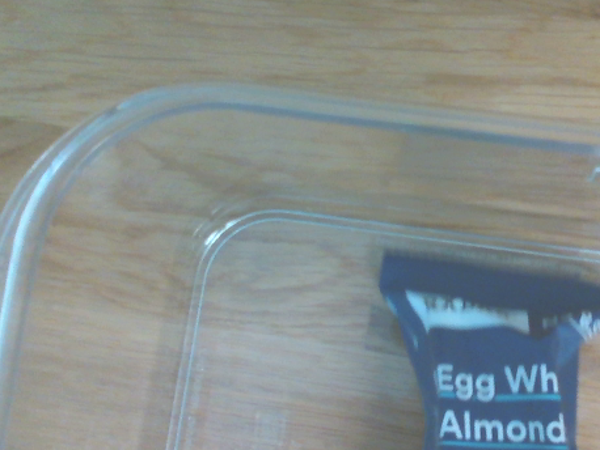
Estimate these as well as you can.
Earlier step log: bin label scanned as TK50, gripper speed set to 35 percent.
What's the camera's distance to pixel <136, 71>?
24.6 cm
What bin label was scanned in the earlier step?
TK50
What depth does the camera see pixel <96, 363> at?
23.9 cm
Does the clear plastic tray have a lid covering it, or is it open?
It's open
Checking: how far is pixel <439, 20> from my camera right now?
23.7 cm
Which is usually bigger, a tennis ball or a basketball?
A basketball
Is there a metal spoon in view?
No
How much extra depth does pixel <368, 377> have over the container at pixel <39, 186>?
6.5 cm
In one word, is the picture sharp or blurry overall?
Blurry
